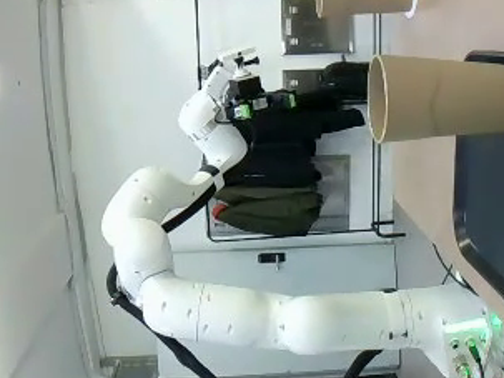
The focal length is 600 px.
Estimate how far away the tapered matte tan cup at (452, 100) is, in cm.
57.6
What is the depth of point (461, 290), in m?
1.082
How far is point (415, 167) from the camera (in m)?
1.045
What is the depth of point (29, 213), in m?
3.462
